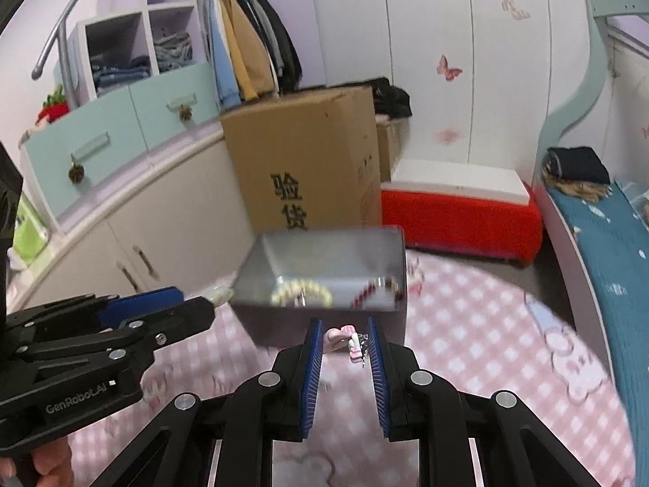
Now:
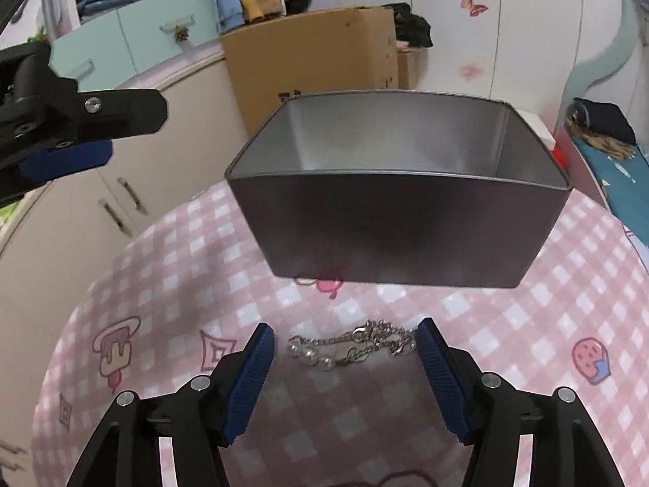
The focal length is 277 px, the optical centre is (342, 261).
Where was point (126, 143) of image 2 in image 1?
[141, 213]
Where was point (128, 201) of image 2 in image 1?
[142, 267]
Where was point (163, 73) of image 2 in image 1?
[170, 149]
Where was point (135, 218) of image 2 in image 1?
[147, 281]
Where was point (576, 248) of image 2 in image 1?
[463, 325]
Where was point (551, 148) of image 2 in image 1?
[525, 203]
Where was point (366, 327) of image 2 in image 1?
hidden
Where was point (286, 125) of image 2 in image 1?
[261, 254]
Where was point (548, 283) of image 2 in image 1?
[426, 352]
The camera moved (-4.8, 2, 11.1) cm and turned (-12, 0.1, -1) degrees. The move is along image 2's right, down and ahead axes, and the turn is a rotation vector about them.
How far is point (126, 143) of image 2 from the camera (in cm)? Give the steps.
Match in image 1: (141, 213)
Lens distortion: too large to triangulate
Depth ~ 45.9 cm
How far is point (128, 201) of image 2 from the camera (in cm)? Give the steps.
Match in image 1: (142, 267)
Lens distortion: too large to triangulate
Depth ~ 51.5 cm
